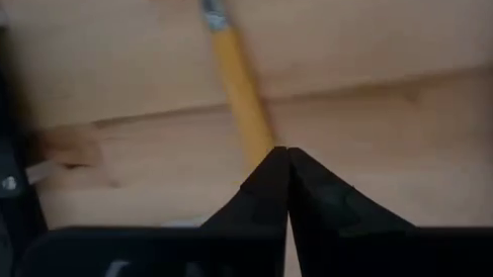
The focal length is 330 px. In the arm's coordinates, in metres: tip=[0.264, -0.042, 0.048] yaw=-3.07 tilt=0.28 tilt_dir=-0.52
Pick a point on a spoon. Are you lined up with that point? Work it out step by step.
Spoon: at (233, 74)
Spot straight below the gripper: (308, 123)
Error right in the picture ≈ -0.038 m
Error up in the picture ≈ 0.024 m
Picture right, in the arm's axes = (cos(yaw), sin(yaw)) = (cos(-3.07), sin(-3.07)) = (-0.997, -0.072)
Picture up, in the arm's axes = (-sin(yaw), cos(yaw)) = (0.072, -0.997)
Move = error right · picture right + error up · picture up = -0.038 · (-0.997, -0.072) + 0.024 · (0.072, -0.997) = (0.040, -0.021) m
New position = tip + move = (0.264, -0.042) + (0.040, -0.021) = (0.304, -0.063) m
Length of the move = √(0.040² + (-0.021)²) = 0.045 m
Lined up (within 0.02 m)? 0.045 ≥ 0.02, so no
